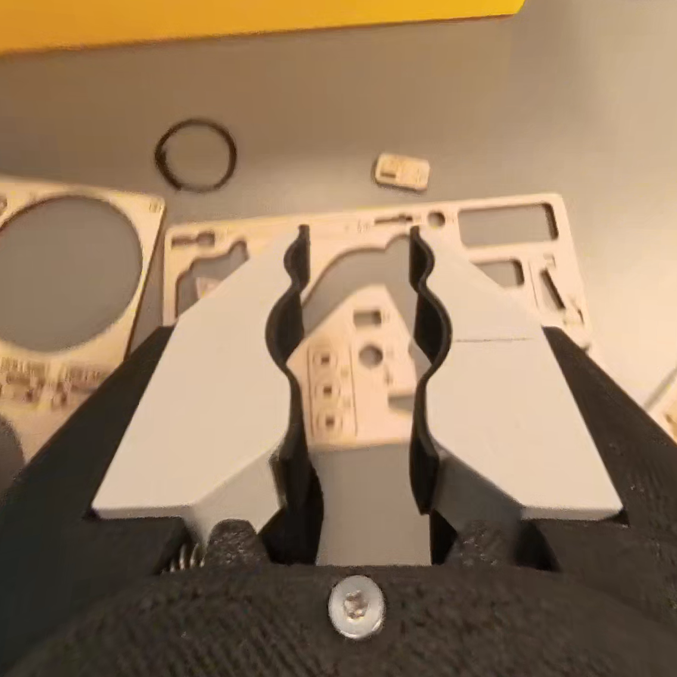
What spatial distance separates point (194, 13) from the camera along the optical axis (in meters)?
0.195

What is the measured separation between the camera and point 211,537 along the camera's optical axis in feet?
0.212

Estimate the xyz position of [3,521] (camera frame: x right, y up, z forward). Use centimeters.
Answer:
(-4.3, -2.3, 6.8)

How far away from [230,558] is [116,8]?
22.4 centimetres

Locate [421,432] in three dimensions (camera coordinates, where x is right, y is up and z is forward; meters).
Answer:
(0.013, -0.014, 0.076)

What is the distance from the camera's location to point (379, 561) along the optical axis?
0.583 feet

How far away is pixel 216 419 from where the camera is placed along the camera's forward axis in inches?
3.12

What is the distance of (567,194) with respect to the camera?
0.193 meters

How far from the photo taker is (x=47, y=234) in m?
0.201

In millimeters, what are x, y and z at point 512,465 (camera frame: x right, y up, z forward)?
(25, -17, 70)

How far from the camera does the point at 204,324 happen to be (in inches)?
3.85

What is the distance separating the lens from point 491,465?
71 millimetres

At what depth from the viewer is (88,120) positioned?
20.8 cm
